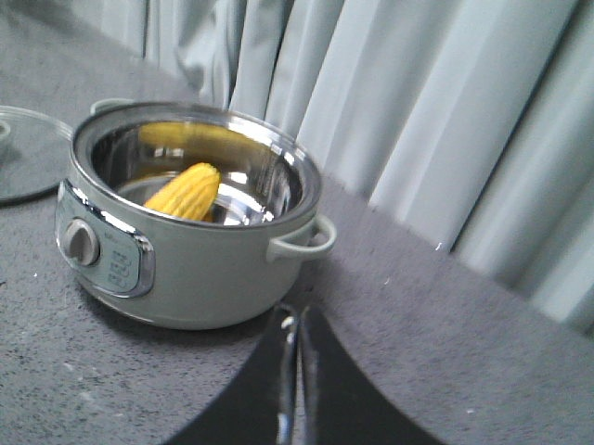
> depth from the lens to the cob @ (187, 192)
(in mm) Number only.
452
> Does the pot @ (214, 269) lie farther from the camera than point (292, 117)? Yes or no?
No.
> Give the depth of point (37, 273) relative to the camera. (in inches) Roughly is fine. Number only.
17
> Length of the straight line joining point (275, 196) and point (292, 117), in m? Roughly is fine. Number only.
0.34
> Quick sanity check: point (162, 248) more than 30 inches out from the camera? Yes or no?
No.
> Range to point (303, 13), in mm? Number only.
759
